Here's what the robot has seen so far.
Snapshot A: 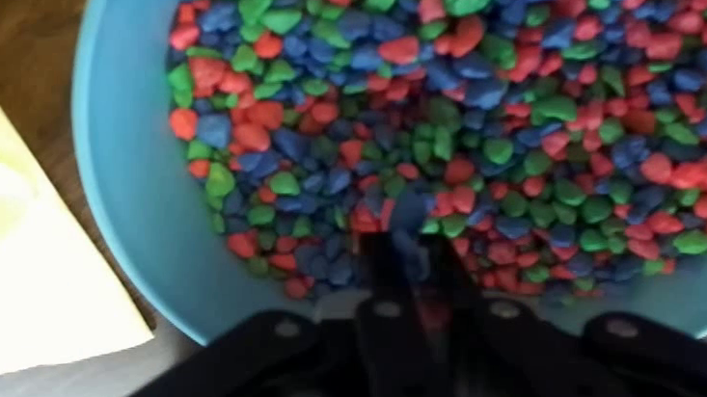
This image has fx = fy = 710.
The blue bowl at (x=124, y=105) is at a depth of 14.8 centimetres.
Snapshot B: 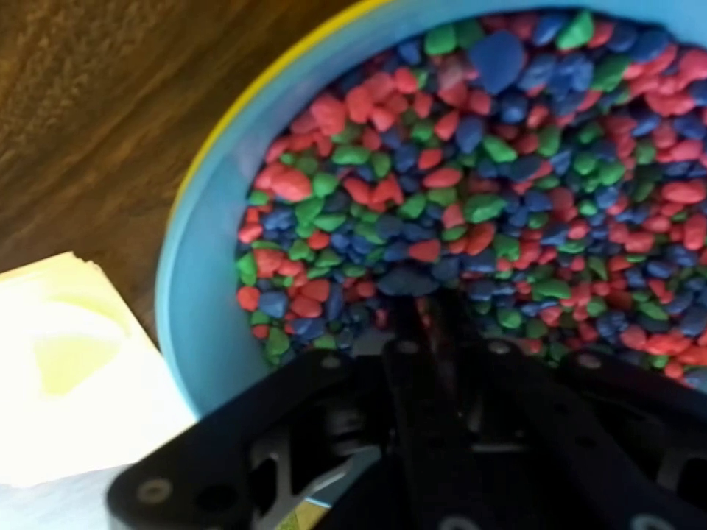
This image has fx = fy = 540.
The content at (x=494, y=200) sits 14.1 centimetres from the camera.
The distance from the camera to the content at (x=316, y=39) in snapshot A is 16.3 centimetres.
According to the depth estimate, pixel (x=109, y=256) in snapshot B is 20.2 centimetres from the camera.
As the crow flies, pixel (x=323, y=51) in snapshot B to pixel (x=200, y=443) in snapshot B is 7.3 centimetres.
